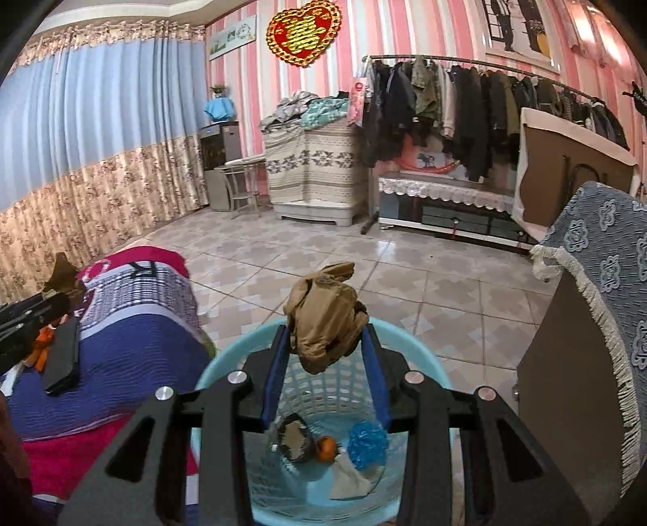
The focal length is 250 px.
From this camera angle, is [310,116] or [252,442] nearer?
[252,442]

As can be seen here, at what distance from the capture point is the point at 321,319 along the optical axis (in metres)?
0.105

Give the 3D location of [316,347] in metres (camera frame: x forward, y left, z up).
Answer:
(0.102, 0.004, -0.035)

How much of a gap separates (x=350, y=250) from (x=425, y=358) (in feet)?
4.516

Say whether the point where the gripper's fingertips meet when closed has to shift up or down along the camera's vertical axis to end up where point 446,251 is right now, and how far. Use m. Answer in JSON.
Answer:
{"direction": "up", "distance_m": 0.129}

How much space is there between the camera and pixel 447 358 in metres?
0.788

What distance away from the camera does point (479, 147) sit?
1.175m

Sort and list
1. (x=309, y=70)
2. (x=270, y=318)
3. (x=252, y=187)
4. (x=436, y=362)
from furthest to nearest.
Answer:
1. (x=252, y=187)
2. (x=309, y=70)
3. (x=270, y=318)
4. (x=436, y=362)

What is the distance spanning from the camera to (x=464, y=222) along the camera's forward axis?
5.122 ft

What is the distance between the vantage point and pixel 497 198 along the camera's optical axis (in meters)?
1.362

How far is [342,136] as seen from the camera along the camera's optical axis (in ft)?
5.278

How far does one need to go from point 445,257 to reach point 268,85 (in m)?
2.341

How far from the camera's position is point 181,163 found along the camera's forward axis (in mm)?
2346

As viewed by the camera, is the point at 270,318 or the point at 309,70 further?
the point at 309,70

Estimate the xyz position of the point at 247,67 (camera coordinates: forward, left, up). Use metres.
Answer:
(2.001, 0.855, 2.186)

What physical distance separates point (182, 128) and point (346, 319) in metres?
3.089

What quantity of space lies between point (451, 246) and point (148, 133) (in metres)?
3.046

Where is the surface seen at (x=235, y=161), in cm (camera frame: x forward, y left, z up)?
(201.4, 80.7, 94.0)

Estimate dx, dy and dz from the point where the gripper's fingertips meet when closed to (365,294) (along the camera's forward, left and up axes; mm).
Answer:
(1045, -192, -100)

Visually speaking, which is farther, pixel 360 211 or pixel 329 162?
pixel 360 211

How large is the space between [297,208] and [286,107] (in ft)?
2.778

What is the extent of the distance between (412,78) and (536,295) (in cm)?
145.6

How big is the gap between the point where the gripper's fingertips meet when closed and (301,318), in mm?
27

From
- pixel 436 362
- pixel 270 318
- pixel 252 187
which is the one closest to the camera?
pixel 436 362

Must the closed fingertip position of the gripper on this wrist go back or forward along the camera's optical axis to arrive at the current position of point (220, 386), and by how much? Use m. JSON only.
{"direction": "back", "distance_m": 0.063}

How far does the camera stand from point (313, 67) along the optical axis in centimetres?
178.9

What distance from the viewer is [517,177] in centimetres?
106.9
